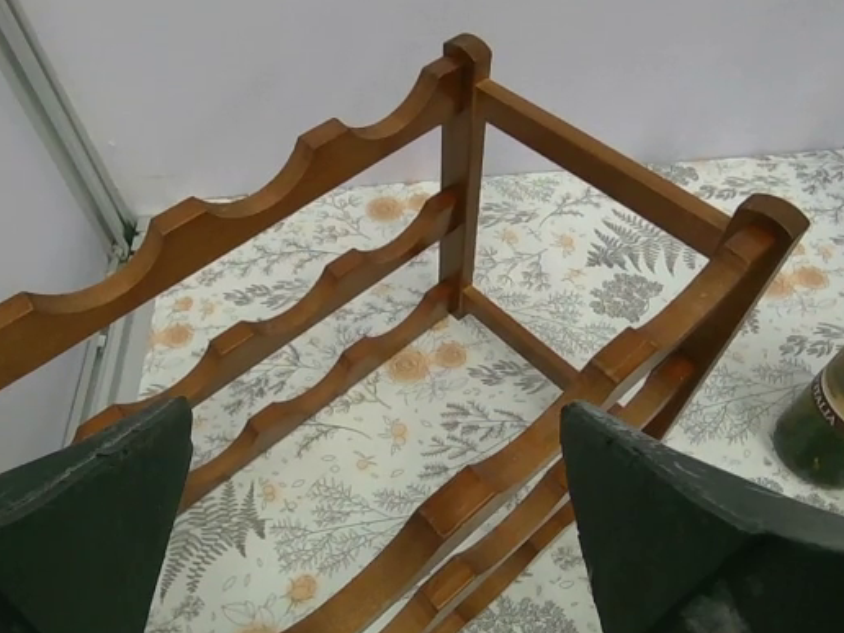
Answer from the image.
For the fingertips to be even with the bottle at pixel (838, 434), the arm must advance 15.1 centimetres.
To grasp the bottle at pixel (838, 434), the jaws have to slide right.
